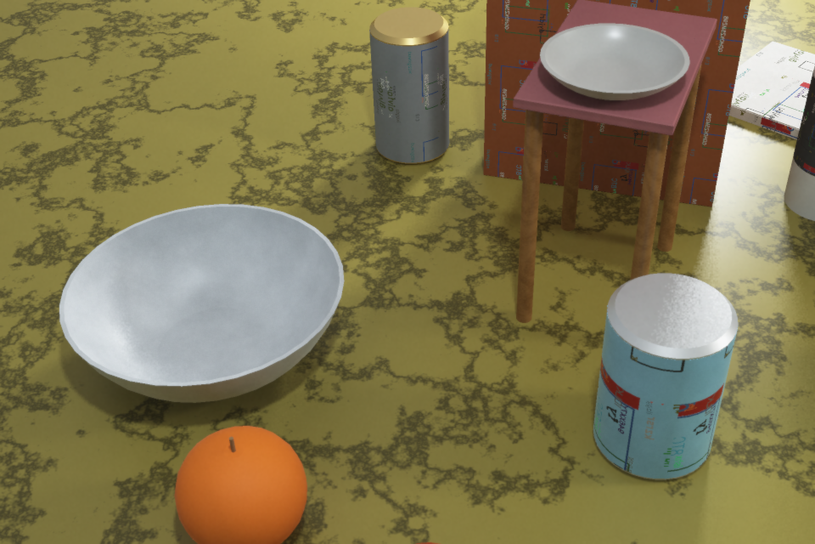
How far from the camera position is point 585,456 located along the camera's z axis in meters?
0.671

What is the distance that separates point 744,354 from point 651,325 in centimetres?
17.0

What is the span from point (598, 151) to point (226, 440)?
42.4 centimetres

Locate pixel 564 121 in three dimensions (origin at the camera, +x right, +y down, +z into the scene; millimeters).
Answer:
(128, -122, 864)

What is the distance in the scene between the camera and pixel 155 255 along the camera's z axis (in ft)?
2.587

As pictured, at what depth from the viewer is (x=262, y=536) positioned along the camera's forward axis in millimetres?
585

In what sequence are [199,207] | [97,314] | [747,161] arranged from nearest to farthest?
1. [97,314]
2. [199,207]
3. [747,161]

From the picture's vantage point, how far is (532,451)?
26.59 inches

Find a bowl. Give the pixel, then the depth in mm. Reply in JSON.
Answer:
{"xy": [203, 301], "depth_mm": 791}

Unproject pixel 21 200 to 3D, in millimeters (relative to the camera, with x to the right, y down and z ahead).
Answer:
(-332, -62, 912)

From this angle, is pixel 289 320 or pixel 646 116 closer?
pixel 646 116

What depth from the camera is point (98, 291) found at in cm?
75.2

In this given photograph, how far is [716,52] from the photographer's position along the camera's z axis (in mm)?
790

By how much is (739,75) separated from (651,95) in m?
0.421

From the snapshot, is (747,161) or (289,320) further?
(747,161)

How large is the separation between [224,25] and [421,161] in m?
0.359

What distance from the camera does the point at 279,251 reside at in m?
0.790

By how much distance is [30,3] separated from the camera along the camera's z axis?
1222 mm
